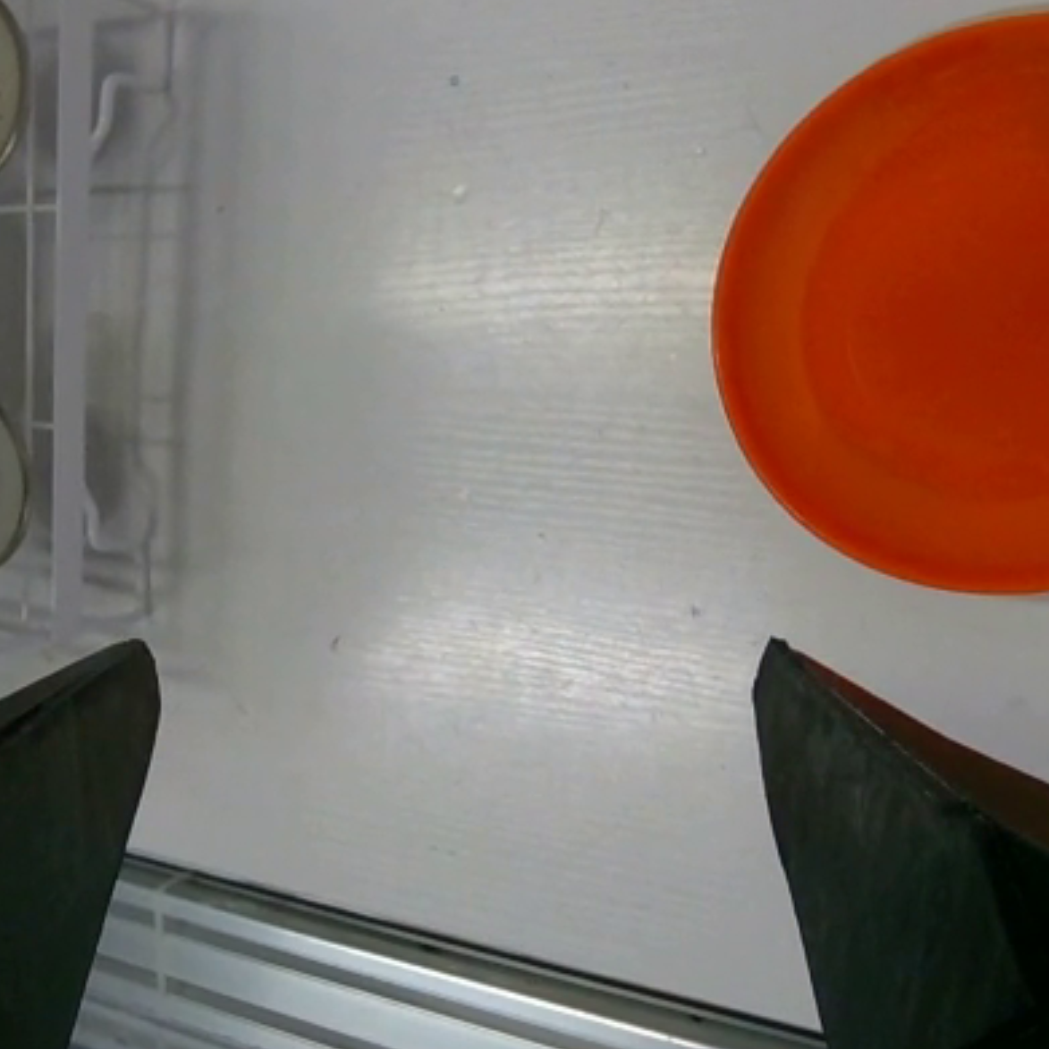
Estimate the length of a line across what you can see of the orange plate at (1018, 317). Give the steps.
True size ≈ 15.3 cm
Edges: (1019, 17), (1019, 591)
Size in pixels = 591 - 17 = 574 px
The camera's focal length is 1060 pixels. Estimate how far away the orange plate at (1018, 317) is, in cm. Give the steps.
Distance from the camera = focal length * true size / size in pixels = 1060 * 15.3 / 574 = 28.3 cm
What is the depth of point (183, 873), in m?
0.472
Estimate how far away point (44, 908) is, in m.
0.114
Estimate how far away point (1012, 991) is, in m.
0.076
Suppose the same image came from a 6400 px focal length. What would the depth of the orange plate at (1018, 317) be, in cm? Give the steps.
Distance from the camera = focal length * true size / size in pixels = 6400 * 15.3 / 574 = 170.6 cm
